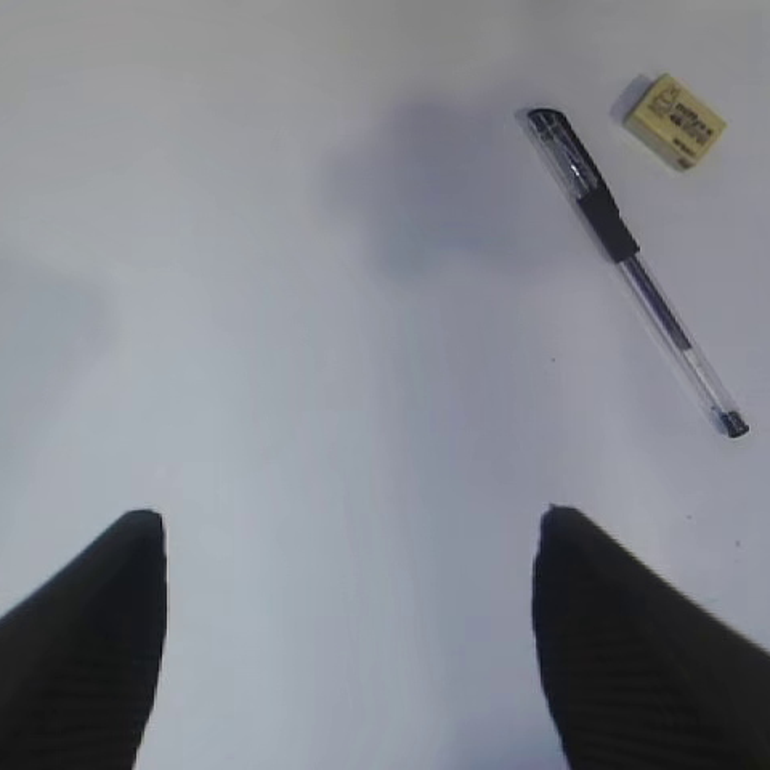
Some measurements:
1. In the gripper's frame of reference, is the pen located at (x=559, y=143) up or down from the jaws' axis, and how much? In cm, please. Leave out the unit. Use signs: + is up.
4.0
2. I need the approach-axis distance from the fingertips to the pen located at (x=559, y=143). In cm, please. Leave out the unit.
21.7
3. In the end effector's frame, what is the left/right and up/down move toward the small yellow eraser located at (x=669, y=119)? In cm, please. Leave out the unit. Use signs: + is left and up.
(-12.4, 4.9)
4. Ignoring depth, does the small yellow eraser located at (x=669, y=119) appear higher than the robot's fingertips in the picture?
yes
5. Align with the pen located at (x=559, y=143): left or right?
right
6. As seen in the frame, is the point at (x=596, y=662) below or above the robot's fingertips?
below
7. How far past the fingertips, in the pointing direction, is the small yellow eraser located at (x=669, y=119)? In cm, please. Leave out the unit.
21.9
